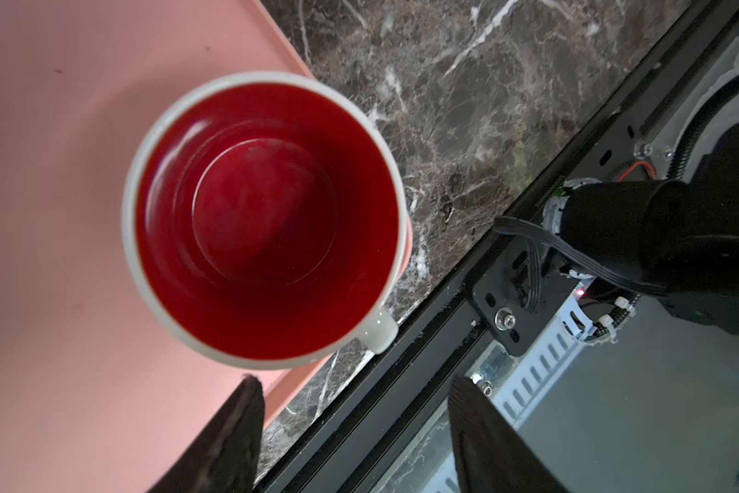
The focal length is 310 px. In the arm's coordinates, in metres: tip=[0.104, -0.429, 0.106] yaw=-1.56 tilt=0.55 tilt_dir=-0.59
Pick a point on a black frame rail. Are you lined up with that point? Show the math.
Black frame rail: pixel (444, 351)
Spot straight below the gripper: (301, 312)
Error right in the image ≈ 0.100 m
Error up in the image ≈ -0.036 m
Image right, in the arm's axes = (cos(yaw), sin(yaw)) = (cos(-1.56), sin(-1.56)) = (0.011, -1.000)
Image up, in the arm's axes = (-sin(yaw), cos(yaw)) = (1.000, 0.011)
Move = error right × image right + error up × image up = 0.100 × (0.011, -1.000) + (-0.036) × (1.000, 0.011) = (-0.035, -0.100) m
New position = tip + move = (0.104, -0.429) + (-0.035, -0.100) = (0.069, -0.529) m
Length of the move = √((-0.035)² + (-0.100)²) = 0.106 m
Lined up (within 0.02 m)? 0.106 ≥ 0.02, so no
